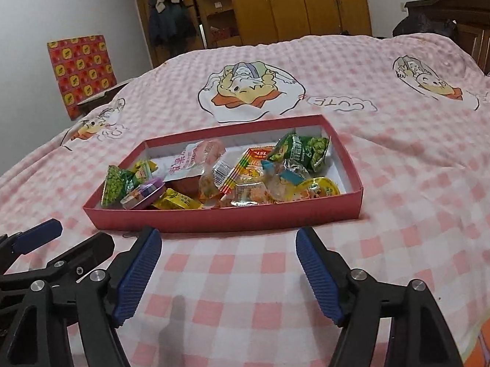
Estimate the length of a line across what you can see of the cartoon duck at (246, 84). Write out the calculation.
Physical span ~ 15.2 cm
Opposite edges: (218, 85), (276, 84)
Span in the image = sqrt((276 - 218)**2 + (85 - 84)**2) = 58 px
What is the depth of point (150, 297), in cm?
13.2
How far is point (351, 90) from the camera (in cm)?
45.1
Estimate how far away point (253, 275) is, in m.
0.136
